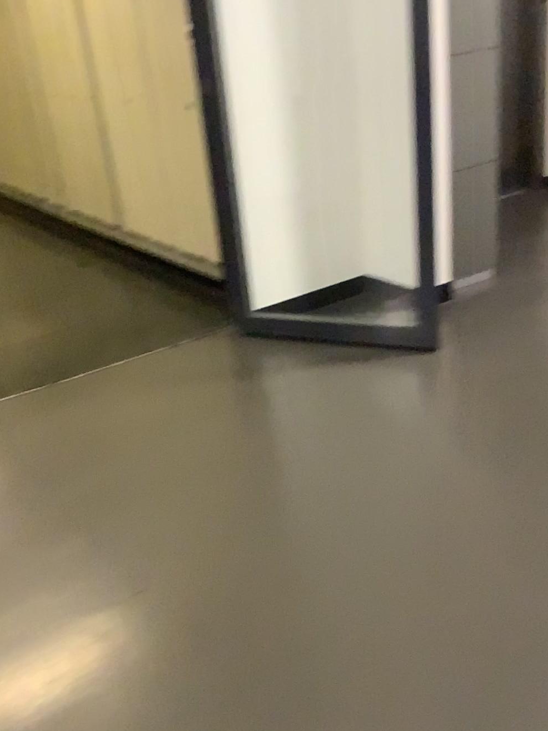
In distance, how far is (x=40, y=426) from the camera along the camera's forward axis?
3439 mm

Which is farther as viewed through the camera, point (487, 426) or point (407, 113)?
point (407, 113)

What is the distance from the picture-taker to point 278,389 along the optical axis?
3.52 metres

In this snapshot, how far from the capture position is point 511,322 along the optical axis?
3.88m

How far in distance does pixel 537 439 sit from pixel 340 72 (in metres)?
2.01

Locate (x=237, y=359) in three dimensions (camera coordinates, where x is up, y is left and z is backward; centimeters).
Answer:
(2, 16, -385)

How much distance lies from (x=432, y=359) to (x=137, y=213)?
212 cm

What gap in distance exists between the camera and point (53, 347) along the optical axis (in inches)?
167

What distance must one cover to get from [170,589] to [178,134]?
267 cm

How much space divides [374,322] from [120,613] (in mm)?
2144

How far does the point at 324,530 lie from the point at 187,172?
7.90 ft

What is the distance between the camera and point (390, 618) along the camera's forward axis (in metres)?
2.18

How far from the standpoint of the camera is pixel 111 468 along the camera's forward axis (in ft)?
10.0

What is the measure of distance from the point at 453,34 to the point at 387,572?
2105 millimetres

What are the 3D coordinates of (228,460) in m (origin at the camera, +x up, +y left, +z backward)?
(-0.33, 0.16, -3.02)

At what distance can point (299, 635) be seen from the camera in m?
2.15

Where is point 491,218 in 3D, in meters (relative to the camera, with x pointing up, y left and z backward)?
(0.70, -1.04, -4.26)

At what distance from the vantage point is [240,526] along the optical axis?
2.64 metres

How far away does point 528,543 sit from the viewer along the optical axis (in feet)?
7.84
